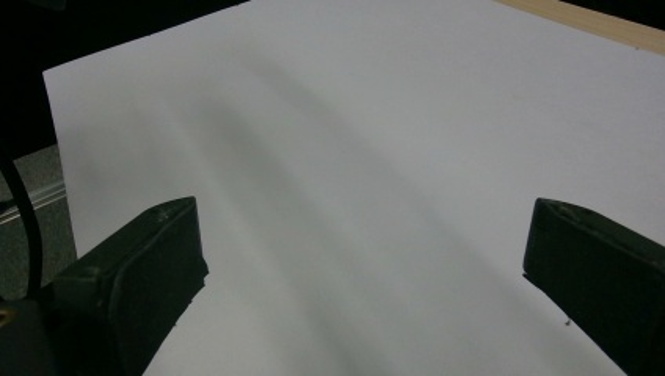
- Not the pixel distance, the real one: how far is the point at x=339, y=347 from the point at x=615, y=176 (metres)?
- 0.215 m
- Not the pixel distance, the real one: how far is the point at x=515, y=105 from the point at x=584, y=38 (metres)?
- 0.143 m
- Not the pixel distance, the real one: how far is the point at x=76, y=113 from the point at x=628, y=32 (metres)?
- 0.595 m
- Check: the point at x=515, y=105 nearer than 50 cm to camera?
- yep
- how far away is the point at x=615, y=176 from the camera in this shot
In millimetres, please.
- 228 mm
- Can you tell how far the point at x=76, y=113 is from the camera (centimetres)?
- 33.8 cm
